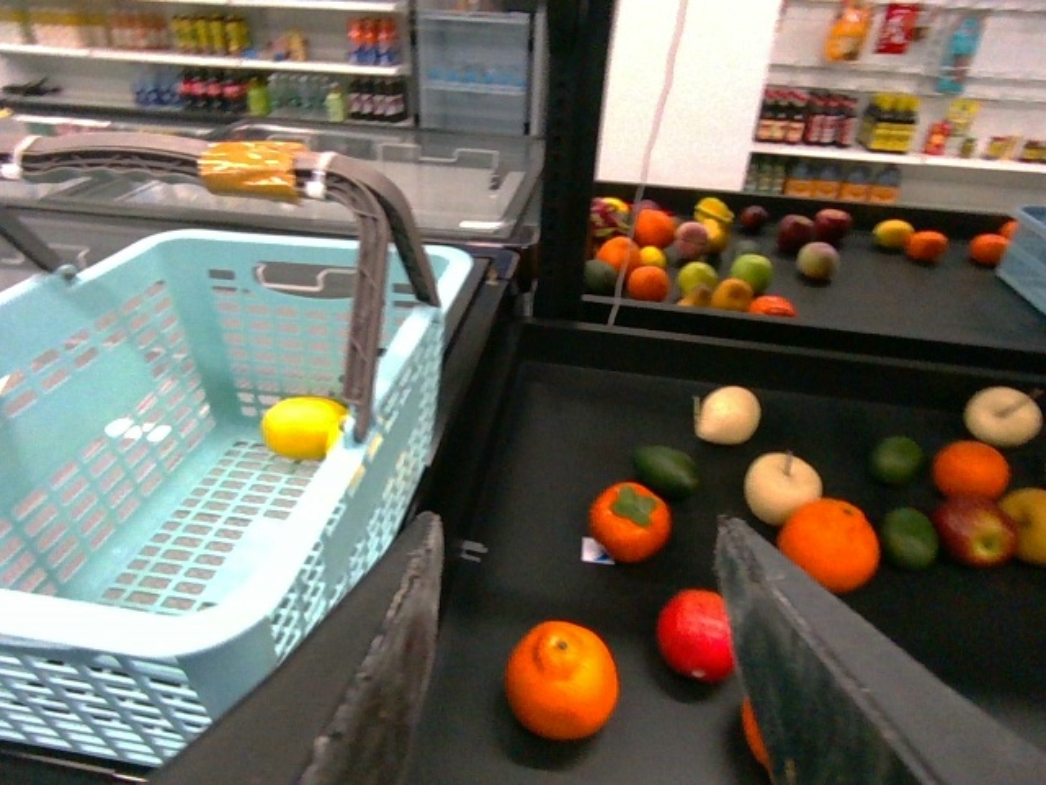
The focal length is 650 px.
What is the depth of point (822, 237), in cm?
150.4
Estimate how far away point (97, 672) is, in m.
0.28
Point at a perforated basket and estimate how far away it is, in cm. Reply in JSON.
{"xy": [198, 493], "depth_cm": 56.3}
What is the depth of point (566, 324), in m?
1.02
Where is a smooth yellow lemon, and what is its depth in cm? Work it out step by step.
Location: (306, 426)
Endpoints: (305, 396), (305, 460)
Span in pixels = 460 - 396 = 64 px
True span ≈ 5.6 cm
Distance from the camera = focal length · true span / span in pixels = 650 · 5.6 / 64 = 56.9 cm
